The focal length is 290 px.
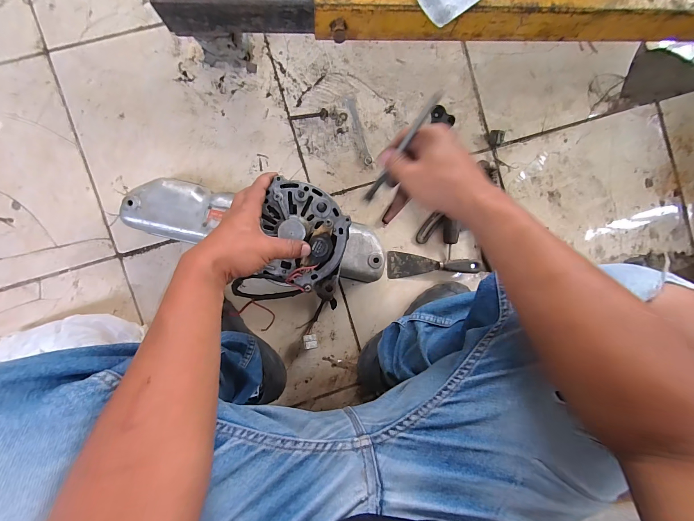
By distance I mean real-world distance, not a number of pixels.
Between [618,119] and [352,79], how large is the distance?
0.598 m

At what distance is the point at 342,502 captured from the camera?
27.5 centimetres

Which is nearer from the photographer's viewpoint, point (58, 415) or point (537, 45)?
point (58, 415)

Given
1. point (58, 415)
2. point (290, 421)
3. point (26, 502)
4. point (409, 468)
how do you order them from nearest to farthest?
1. point (26, 502)
2. point (58, 415)
3. point (409, 468)
4. point (290, 421)

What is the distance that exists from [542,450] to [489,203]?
0.225m

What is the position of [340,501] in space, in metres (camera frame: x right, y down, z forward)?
(-0.006, 0.227, 0.276)

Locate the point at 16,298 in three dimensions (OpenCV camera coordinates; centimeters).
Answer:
(-66.1, 7.6, 58.6)

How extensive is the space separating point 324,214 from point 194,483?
288mm

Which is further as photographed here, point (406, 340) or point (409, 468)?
point (406, 340)

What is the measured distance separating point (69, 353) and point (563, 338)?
44.3 centimetres

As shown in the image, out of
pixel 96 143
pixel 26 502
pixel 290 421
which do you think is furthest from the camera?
pixel 96 143

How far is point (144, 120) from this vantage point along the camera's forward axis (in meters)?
0.573

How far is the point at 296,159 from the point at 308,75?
0.560 ft

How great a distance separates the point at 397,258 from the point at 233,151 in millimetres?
403

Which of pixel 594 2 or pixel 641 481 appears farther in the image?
pixel 594 2

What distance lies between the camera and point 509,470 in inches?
10.57

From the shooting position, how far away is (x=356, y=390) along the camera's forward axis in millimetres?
639

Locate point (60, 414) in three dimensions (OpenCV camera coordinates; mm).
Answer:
(-205, 111, 210)

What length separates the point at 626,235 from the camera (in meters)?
0.664

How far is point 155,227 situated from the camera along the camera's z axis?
51.0 cm

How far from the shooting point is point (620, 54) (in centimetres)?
63.5

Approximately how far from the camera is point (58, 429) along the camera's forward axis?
0.678 ft

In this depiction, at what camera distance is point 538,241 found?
9.02 inches
